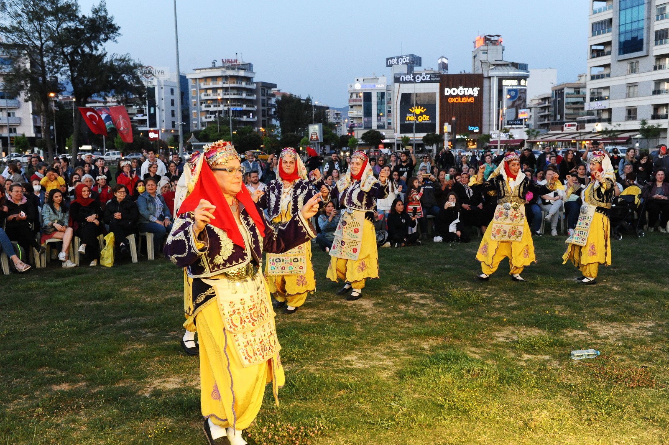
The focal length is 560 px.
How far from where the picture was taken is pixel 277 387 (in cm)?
387

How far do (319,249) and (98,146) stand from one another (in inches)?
2847

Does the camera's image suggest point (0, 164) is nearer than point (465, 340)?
No

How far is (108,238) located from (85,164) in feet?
21.6

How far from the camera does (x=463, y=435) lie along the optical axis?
3951 millimetres

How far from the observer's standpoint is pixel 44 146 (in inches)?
2464

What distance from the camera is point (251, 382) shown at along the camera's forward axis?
3.59 m

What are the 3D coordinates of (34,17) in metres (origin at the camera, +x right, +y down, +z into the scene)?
(-16.44, -11.27, 30.69)

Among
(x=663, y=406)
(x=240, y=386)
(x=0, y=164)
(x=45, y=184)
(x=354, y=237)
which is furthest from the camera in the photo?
(x=0, y=164)

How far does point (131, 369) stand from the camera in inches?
209

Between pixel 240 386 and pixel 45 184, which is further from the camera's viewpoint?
pixel 45 184

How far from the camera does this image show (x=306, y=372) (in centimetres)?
514

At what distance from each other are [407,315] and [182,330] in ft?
8.96

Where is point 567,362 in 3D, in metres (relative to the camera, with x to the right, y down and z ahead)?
(2.21, 1.33, 5.32)

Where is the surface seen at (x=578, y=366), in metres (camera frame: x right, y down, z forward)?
(2.27, 1.33, 5.19)

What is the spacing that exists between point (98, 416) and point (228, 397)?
4.84 ft

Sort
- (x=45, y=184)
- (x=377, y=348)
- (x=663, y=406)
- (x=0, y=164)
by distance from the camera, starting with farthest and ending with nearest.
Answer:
1. (x=0, y=164)
2. (x=45, y=184)
3. (x=377, y=348)
4. (x=663, y=406)

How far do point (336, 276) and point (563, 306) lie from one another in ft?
10.2

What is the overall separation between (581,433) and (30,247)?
9.75 meters

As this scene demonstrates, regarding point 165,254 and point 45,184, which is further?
point 45,184

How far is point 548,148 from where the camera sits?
742 inches

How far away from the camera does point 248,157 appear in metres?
16.2

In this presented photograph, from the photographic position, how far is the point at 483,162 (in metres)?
22.2
